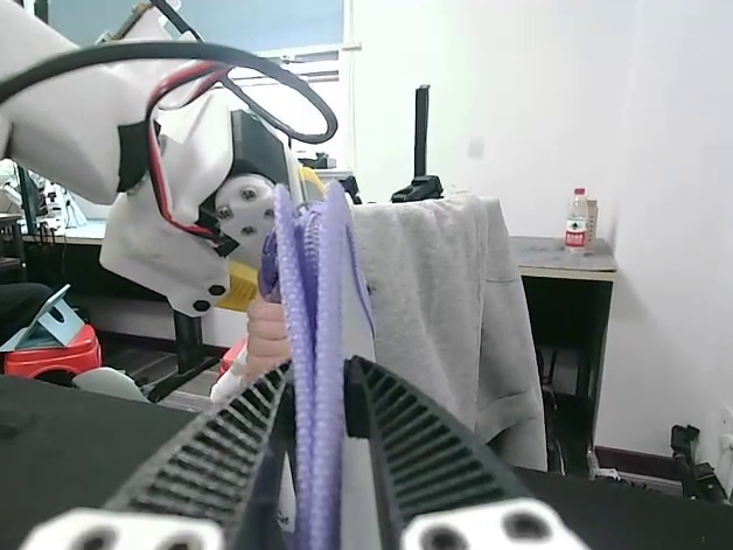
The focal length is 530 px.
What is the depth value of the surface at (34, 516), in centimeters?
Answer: 42.9 centimeters
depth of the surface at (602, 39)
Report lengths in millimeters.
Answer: 1460 millimeters
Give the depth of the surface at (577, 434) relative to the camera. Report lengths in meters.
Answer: 1.463 meters
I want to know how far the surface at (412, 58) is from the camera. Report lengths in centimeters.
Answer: 179.4 centimeters
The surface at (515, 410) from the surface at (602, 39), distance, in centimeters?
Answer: 120.8 centimeters
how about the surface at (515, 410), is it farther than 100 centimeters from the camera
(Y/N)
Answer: N
